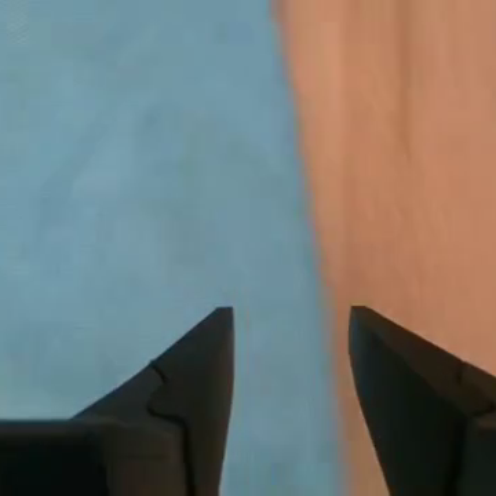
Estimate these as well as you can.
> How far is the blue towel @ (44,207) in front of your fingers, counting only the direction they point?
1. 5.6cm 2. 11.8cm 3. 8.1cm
3
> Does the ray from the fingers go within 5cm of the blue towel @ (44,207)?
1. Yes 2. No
2
